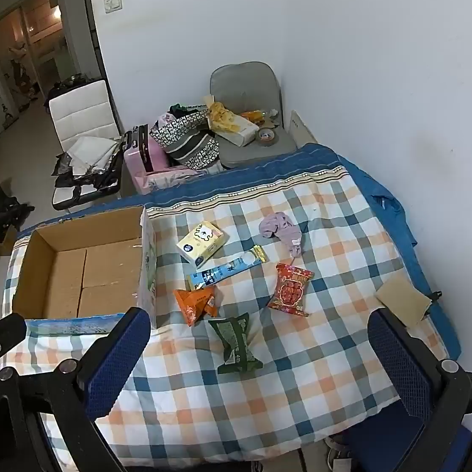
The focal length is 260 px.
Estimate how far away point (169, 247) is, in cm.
58.6
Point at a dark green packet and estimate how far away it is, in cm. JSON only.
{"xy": [235, 343], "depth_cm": 43.8}
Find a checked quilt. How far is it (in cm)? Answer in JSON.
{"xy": [303, 370], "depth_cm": 45.0}
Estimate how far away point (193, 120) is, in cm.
120.9
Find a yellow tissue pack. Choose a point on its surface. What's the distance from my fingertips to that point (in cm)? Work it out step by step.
Where the fingertips would meet: at (260, 306), depth ≈ 12.9 cm
Yellow tissue pack: at (202, 242), depth ≈ 55.6 cm
Ahead = object depth - fingertip depth = 55.6 - 12.9 = 42.7 cm
Right of the fingertips ≈ -12.2 cm
Down from the fingertips ≈ -2.0 cm
Distance = sqrt(ahead^2 + right^2 + down^2) = sqrt(42.7^2 + (-12.2)^2 + (-2.0)^2) = 44.5 cm
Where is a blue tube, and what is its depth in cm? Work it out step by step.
Pixel: (227, 271)
Opposite edges: (191, 283), (263, 252)
Size in the image = sqrt((263 - 191)^2 + (283 - 252)^2) = 78 px
True size ≈ 17.2 cm
Distance from the camera = focal length * true size / size in the image = 260 * 17.2 / 78 = 57.3 cm
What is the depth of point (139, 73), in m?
1.095
